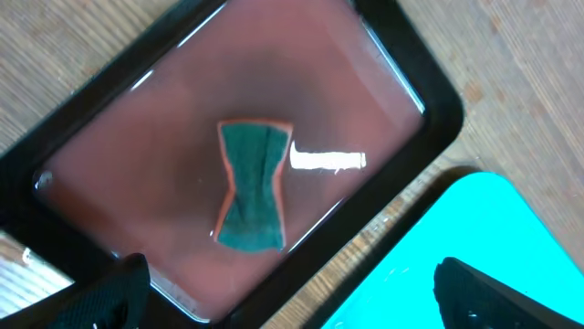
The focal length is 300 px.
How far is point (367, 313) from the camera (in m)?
0.273
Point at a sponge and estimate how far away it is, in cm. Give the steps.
Location: (254, 140)
Edge pixels: (250, 252), (255, 120)
Size in pixels = sqrt((255 - 250)^2 + (252 - 120)^2) = 132 px
Physical size ≈ 9.1 cm
Depth = focal length * physical size / size in pixels = 300 * 9.1 / 132 = 20.7 cm
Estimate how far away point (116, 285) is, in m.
0.077
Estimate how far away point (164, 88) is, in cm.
20.4
